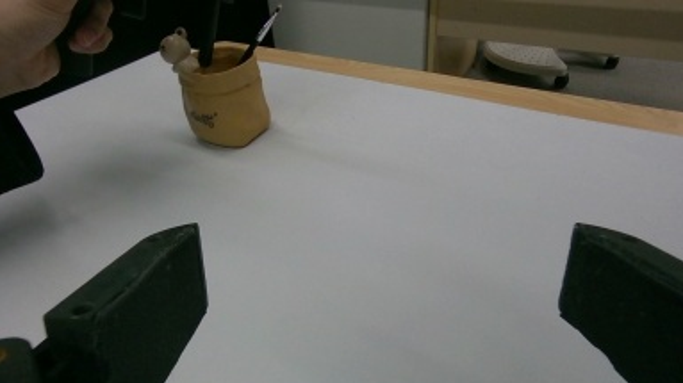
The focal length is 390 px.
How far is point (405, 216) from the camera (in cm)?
29.4
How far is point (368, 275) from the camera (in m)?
0.255
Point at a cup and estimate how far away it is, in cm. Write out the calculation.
Location: (225, 105)
Edges: (183, 106), (261, 87)
Size in the image = sqrt((261 - 183)^2 + (106 - 87)^2) = 80 px
Actual size: about 7.8 cm
Depth = focal length * actual size / size in the image = 390 * 7.8 / 80 = 38.0 cm
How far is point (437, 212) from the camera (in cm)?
29.4
